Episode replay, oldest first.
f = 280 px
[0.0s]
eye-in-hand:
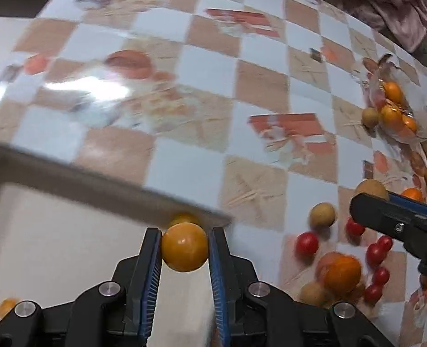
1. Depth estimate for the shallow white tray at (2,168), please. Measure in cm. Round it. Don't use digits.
Nineteen centimetres.
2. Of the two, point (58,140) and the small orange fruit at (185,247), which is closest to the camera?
The small orange fruit at (185,247).
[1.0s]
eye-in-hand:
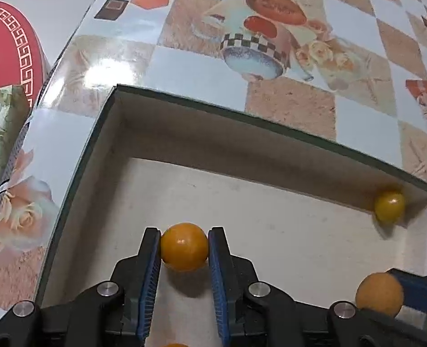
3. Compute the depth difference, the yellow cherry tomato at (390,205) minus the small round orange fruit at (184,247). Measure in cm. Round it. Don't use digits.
Three centimetres.
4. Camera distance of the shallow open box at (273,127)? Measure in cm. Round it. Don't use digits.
Thirteen centimetres.
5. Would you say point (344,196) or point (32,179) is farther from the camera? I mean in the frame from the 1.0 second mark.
Point (344,196).
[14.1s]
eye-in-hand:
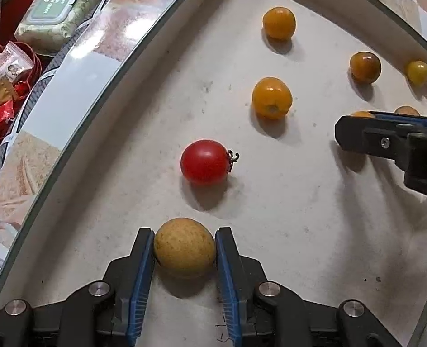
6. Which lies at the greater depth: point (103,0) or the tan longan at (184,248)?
Point (103,0).
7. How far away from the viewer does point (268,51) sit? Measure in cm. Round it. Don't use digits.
Sixteen centimetres.
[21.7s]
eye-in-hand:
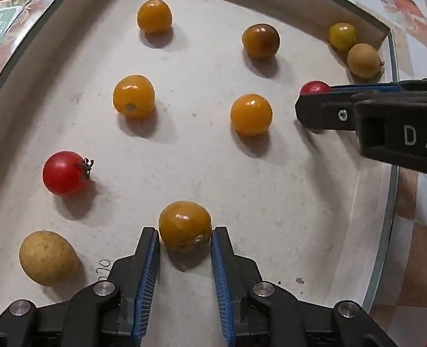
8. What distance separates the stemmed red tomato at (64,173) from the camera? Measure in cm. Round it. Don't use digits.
Eleven centimetres.
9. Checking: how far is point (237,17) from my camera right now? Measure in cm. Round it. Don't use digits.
Seventeen centimetres.
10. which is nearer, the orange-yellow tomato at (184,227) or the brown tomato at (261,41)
The orange-yellow tomato.
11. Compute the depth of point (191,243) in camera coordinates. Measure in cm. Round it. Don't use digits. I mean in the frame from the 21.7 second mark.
Twelve centimetres.
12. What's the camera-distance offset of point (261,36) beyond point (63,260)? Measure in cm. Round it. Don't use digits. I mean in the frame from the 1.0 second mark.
Eight centimetres.
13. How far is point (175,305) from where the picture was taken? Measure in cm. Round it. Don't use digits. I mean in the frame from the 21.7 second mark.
Twelve centimetres.
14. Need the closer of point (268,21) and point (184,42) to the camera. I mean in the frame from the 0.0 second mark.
Point (184,42).
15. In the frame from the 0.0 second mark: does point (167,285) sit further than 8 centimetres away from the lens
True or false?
True.
